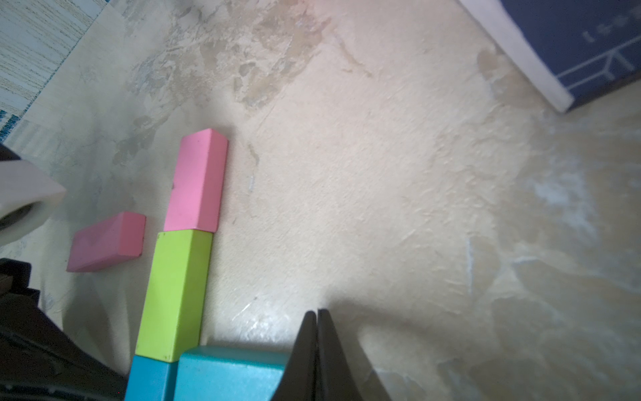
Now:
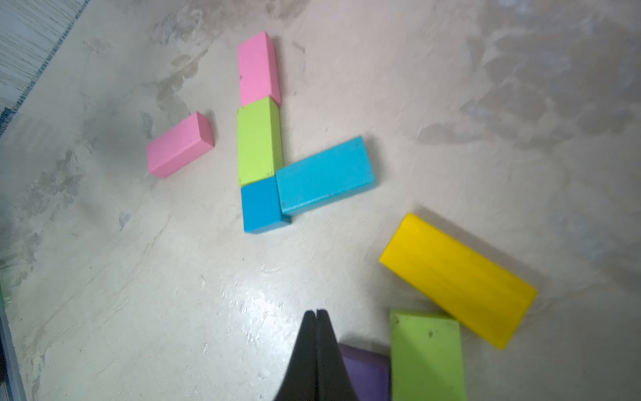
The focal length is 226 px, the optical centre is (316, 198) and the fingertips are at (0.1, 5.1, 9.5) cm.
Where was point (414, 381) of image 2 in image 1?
out of view
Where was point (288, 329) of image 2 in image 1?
out of view
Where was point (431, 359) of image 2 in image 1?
out of view
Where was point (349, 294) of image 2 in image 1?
out of view
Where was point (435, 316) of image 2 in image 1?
out of view
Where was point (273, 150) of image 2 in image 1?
[179, 320]
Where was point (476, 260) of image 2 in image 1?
out of view
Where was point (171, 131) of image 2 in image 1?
[100, 225]
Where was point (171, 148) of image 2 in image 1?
[89, 251]
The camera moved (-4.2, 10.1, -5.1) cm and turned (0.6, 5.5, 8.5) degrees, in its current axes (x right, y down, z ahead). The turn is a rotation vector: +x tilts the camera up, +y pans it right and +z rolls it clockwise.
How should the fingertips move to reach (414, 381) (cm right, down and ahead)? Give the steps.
Match in image 1: out of view, so can't triangulate
Estimated depth ≈ 10.3 cm
Right of the camera ≈ 4.5 cm
Down from the camera ≈ 7.8 cm
From the fingertips = (right, down, depth) − fingertips = (4.5, 7.8, 10.3) − (0.1, 5.1, 9.5) = (4.4, 2.7, 0.8) cm
Between the fingers? no
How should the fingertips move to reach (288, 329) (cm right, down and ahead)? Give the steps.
Match in image 1: out of view, so can't triangulate
Estimated depth ≈ 14.2 cm
Right of the camera ≈ -1.8 cm
Down from the camera ≈ 7.7 cm
From the fingertips = (right, down, depth) − fingertips = (-1.8, 7.7, 14.2) − (0.1, 5.1, 9.5) = (-1.9, 2.6, 4.7) cm
Between the fingers? no
